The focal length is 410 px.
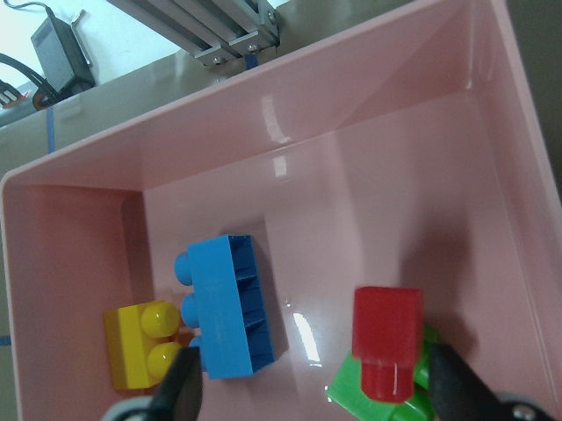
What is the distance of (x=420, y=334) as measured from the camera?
0.210 metres

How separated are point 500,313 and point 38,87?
1.768 feet

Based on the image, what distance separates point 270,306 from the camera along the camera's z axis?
30.3 cm

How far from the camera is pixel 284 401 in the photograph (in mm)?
295

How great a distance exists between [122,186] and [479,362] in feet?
0.958

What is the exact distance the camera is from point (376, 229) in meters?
0.273

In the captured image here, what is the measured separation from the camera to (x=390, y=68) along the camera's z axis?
0.704 feet

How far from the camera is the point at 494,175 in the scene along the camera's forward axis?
24.3 centimetres

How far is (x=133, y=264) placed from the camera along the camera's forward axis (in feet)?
1.193

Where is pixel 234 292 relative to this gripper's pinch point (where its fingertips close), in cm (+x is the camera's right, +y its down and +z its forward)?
(-4.5, -0.2, 11.7)

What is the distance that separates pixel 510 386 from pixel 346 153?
0.569 ft

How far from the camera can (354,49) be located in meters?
0.192

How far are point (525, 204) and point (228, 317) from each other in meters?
0.190

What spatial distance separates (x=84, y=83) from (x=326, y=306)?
16.17 inches

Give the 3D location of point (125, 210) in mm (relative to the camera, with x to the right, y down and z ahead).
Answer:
(-143, 0, 371)

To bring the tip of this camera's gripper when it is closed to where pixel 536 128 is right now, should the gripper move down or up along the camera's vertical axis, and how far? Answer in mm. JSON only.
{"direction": "up", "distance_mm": 88}

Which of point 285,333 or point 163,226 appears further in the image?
point 163,226

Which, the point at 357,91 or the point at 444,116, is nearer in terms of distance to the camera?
the point at 357,91

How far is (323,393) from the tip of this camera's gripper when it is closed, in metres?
0.142

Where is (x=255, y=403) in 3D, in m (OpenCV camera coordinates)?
(-0.021, 0.145, 0.305)

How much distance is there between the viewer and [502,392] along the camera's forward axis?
0.774ft

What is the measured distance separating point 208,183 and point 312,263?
10.9cm

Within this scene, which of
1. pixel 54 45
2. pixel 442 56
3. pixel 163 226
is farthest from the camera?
pixel 54 45

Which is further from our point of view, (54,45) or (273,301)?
(54,45)

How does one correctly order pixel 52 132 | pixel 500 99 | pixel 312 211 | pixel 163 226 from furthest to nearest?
pixel 52 132
pixel 163 226
pixel 312 211
pixel 500 99

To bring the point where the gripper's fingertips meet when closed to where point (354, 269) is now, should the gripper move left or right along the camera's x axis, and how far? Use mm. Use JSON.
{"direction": "right", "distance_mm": 37}

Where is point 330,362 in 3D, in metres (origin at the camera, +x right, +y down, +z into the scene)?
(0.033, 0.105, 0.282)
